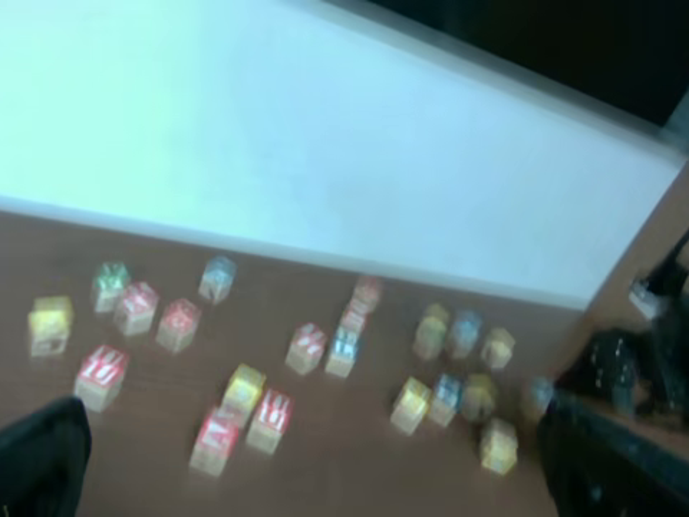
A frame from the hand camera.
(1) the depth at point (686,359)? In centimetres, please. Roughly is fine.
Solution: Close to 37 centimetres.
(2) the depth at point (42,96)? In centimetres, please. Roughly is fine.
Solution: Close to 54 centimetres.
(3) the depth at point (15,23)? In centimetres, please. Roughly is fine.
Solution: Close to 49 centimetres.
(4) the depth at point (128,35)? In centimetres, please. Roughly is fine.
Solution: Close to 54 centimetres.
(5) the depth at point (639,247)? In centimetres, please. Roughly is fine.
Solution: Close to 104 centimetres.
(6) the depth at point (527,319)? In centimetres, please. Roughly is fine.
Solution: Close to 95 centimetres.
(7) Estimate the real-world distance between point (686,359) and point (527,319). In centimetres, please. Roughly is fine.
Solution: 59 centimetres or so.
